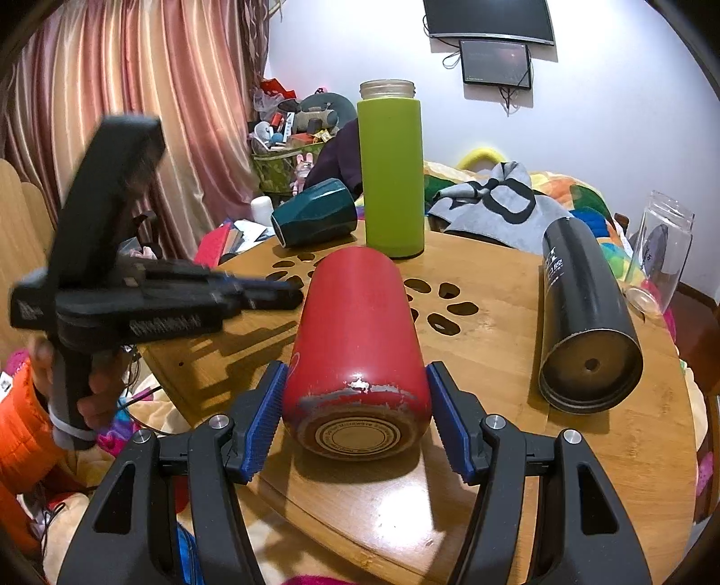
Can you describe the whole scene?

A gripper with blue pads is closed around a red cylindrical container at a wooden table, with other bottles and containers around it. On the left, a person in an orange sleeve holds another black gripper device. Behind the table are colourful fabrics, a striped curtain and a pale wall with dark screens on it.

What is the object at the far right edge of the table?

A clear glass bottle or jar

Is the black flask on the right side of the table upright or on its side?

It is lying on its side.

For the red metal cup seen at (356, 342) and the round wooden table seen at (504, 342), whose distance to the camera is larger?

round wooden table

